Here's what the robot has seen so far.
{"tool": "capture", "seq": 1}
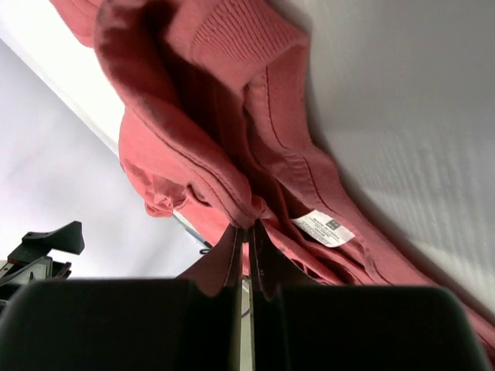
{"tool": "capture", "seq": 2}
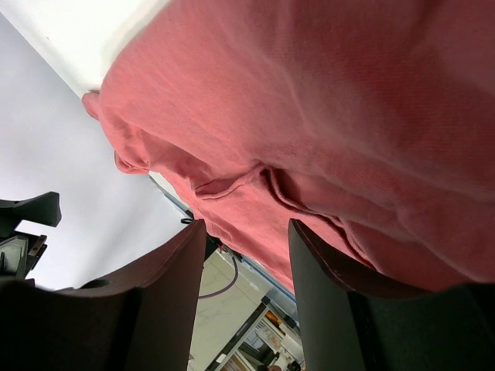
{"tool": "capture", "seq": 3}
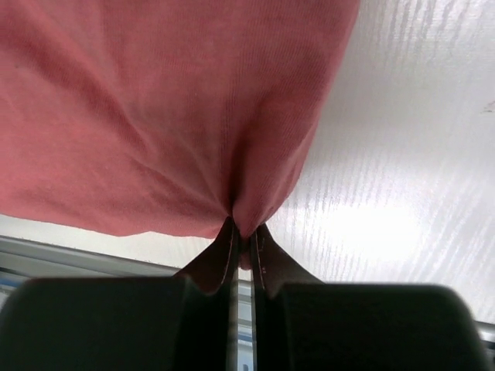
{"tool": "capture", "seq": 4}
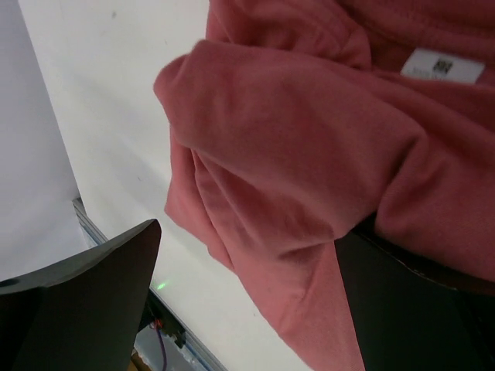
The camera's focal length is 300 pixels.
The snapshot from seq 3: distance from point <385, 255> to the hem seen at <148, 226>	135 mm.
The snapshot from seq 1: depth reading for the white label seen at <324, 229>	148 mm.
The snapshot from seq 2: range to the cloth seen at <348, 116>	76 mm.
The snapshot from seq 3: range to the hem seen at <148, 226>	175 mm.
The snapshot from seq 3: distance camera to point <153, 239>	206 mm.
